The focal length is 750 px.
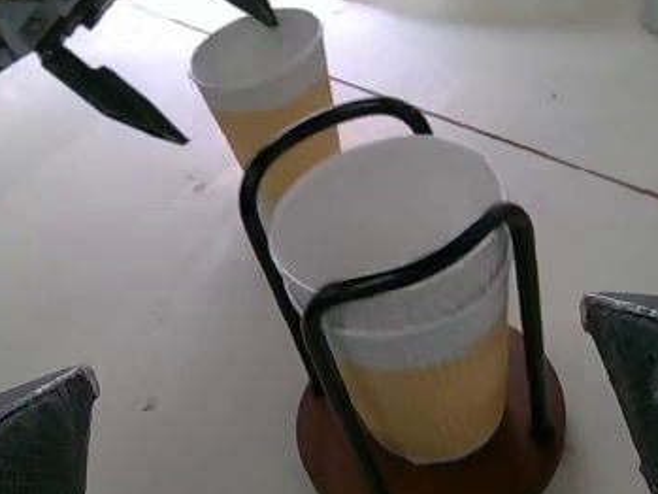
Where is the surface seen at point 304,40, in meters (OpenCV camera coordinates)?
(-0.012, -0.093, 0.348)

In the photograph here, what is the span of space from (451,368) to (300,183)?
72 millimetres

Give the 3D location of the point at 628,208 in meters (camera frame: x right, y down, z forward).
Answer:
(0.132, -0.016, 0.343)

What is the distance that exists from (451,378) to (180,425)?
13.3 cm

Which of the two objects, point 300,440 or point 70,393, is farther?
point 300,440

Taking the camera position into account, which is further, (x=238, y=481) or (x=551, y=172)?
(x=551, y=172)

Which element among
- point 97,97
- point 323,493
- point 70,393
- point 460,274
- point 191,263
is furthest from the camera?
point 191,263

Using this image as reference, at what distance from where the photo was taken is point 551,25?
1.544 feet

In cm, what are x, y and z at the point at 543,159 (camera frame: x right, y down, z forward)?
(10.5, -4.2, 38.0)

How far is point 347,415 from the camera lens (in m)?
0.22

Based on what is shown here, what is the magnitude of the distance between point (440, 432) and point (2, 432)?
0.626 feet

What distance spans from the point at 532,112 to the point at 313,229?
0.752ft

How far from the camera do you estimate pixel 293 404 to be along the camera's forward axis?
0.30m

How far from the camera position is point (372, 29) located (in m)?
0.51

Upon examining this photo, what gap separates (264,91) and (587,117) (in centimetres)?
17.0

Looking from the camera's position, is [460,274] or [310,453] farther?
[310,453]

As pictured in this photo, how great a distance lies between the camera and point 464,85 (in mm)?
442

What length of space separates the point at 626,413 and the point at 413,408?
14.0 centimetres

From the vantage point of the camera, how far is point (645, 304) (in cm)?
8.9

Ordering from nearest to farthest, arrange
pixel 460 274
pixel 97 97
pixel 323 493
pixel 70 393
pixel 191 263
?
pixel 70 393 → pixel 460 274 → pixel 323 493 → pixel 97 97 → pixel 191 263

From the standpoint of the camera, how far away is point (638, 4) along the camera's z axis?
1.535 ft

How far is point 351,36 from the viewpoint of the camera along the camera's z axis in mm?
512

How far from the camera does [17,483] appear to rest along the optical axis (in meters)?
0.07
